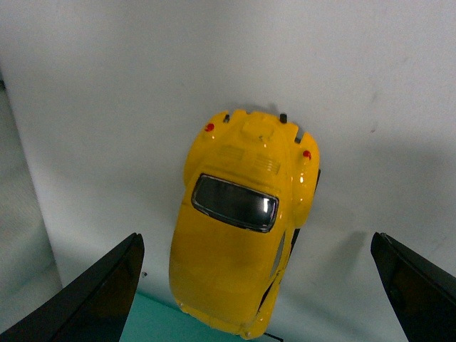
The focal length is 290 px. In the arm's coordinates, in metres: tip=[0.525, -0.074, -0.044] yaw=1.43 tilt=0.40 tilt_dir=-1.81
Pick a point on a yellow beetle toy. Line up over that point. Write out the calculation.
Yellow beetle toy: pixel (242, 221)
Going straight down, the gripper lands at: (252, 234)
Gap right in the image ≈ 0.001 m
Gap up in the image ≈ 0.017 m
Image right, in the arm's axes = (cos(yaw), sin(yaw)) = (cos(1.43), sin(1.43)) = (0.140, 0.990)
Image up, in the arm's axes = (-sin(yaw), cos(yaw)) = (-0.990, 0.140)
Move = gap right × image right + gap up × image up = 0.001 × (0.140, 0.990) + 0.017 × (-0.990, 0.140) = (-0.017, 0.003) m
New position = tip + move = (0.525, -0.074) + (-0.017, 0.003) = (0.508, -0.071) m
Distance to move = √((-0.017)² + 0.003²) = 0.017 m
Already lined up (within 0.02 m)? 0.017 < 0.02, so yes
